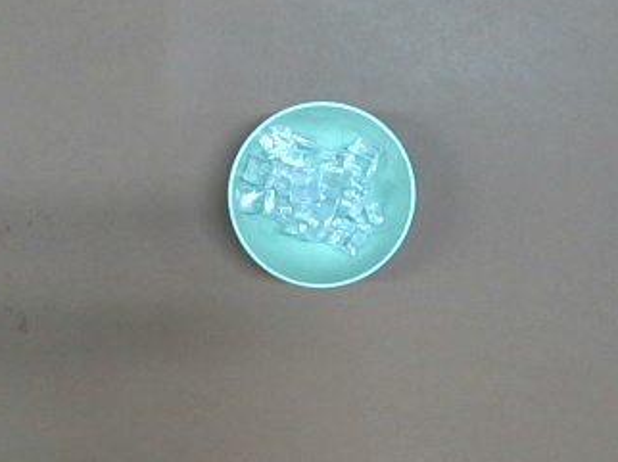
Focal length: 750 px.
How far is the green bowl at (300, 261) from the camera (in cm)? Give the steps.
Actual span ≈ 13.7 cm
Edges: (322, 102), (322, 286)
Span in the image = 286 - 102 = 184 px
Depth = focal length * actual span / span in the image = 750 * 13.7 / 184 = 55.8 cm
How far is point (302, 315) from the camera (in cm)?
60.3
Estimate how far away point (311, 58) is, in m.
0.571
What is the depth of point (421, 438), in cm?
62.2
